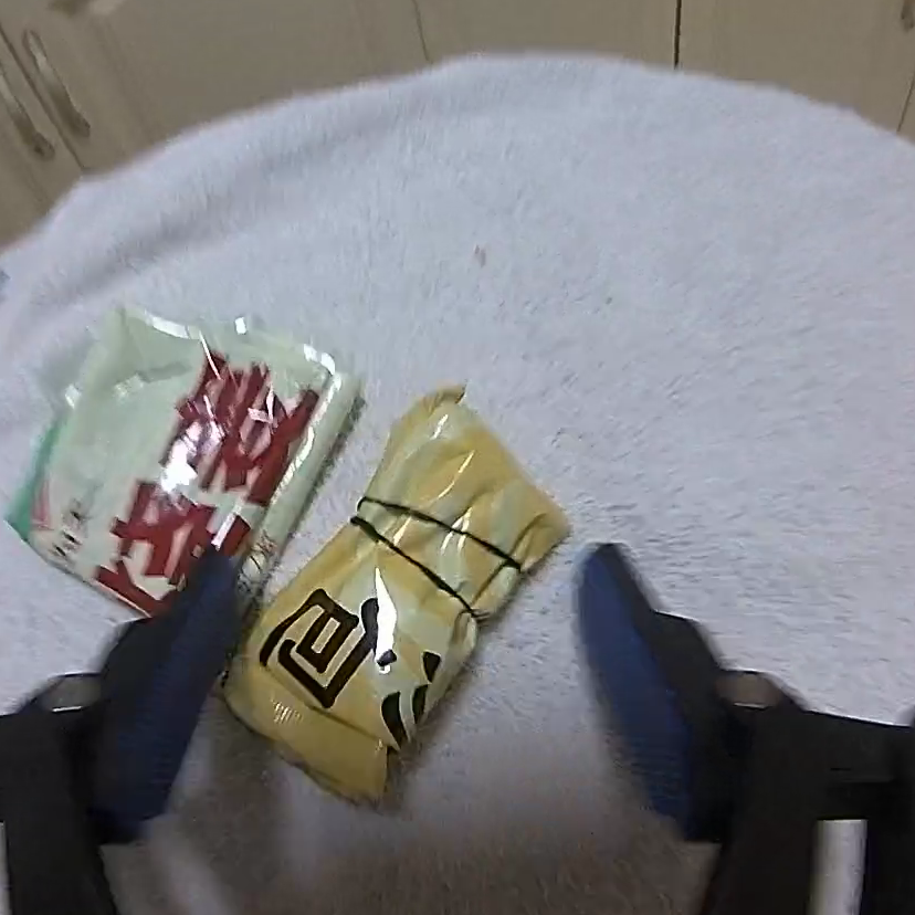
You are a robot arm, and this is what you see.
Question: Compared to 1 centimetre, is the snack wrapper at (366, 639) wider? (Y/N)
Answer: Y

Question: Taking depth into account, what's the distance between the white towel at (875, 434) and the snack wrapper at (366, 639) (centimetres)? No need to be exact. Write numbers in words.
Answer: twelve centimetres

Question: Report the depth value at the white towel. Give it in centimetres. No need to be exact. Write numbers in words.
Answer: twelve centimetres

